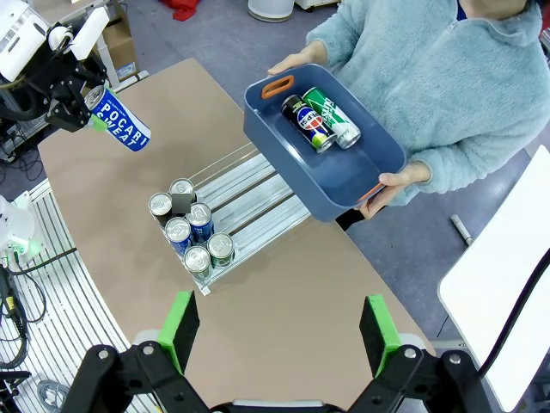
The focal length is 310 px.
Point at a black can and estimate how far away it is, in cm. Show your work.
Position in the image: (304, 118)
Opposite edges: (299, 130), (317, 113)
Apparent size = √((317 - 299)² + (130 - 113)²) = 25 px
Actual size ≈ 4.9 cm
Distance = focal length · actual size / apparent size = 310 · 4.9 / 25 = 60.8 cm
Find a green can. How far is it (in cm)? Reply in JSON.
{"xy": [348, 133], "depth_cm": 56.7}
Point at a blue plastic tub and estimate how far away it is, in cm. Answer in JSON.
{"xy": [333, 181], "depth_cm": 59.2}
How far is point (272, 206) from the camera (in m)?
0.79
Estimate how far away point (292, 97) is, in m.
0.59
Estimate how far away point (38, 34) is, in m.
0.23
